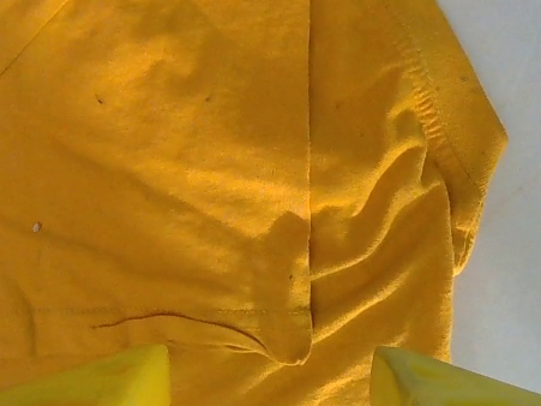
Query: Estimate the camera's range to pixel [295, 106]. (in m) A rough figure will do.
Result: About 0.18 m
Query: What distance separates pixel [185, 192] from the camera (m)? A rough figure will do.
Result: About 0.19 m
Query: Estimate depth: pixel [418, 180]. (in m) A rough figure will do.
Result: About 0.19 m
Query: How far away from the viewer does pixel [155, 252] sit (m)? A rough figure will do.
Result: About 0.19 m
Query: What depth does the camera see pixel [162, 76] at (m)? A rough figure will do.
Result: About 0.18 m
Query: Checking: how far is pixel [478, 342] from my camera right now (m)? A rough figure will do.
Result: About 0.20 m
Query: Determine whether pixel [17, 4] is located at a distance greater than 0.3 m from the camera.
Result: No
